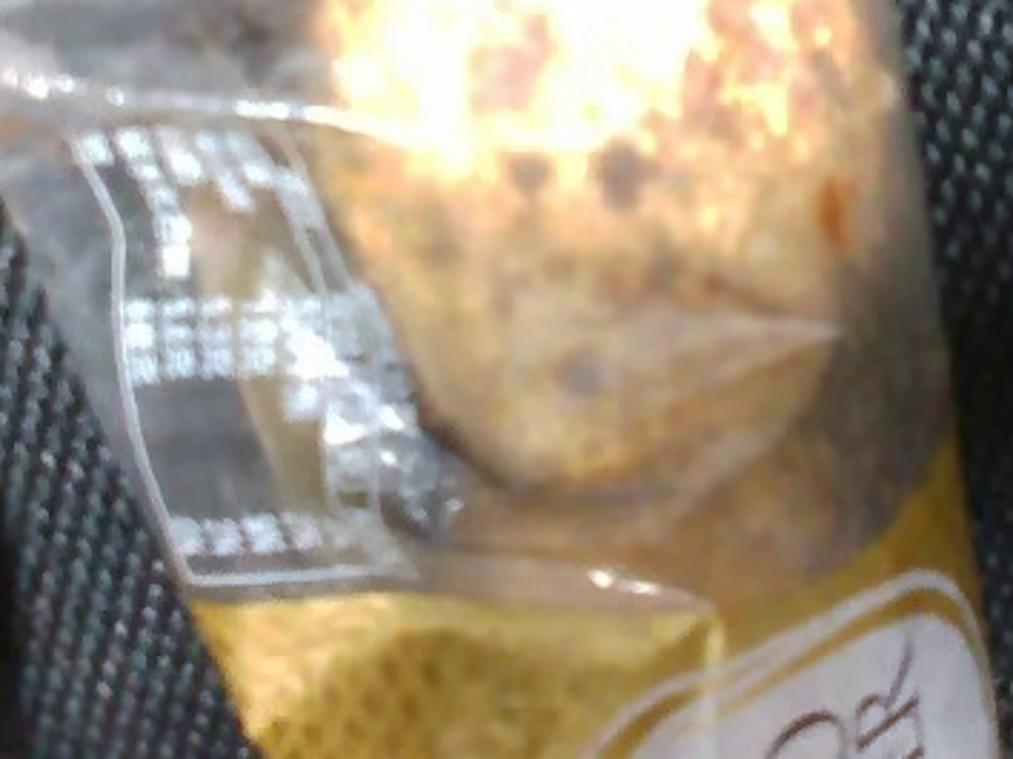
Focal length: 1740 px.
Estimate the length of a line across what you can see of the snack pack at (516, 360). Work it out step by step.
True size ≈ 4.9 cm
Opposite edges: (172, 567), (911, 124)
Size in pixels = √((911 − 172)² + (567 − 124)²) = 862 px
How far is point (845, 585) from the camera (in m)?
0.093
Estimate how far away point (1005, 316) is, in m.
0.119
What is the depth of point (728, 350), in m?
0.089
